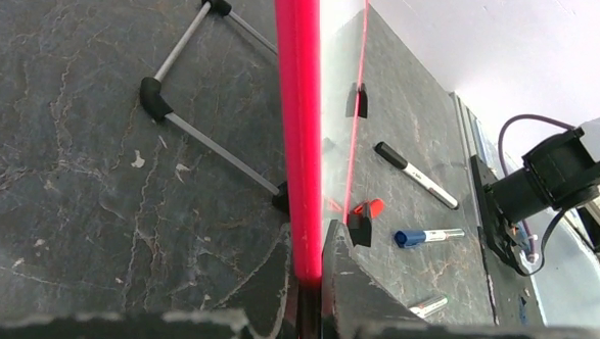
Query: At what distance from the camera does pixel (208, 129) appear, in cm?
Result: It's about 27.4 cm away.
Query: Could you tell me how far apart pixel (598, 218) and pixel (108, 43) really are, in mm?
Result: Looks like 1613 mm.
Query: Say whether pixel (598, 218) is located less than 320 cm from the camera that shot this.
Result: Yes.
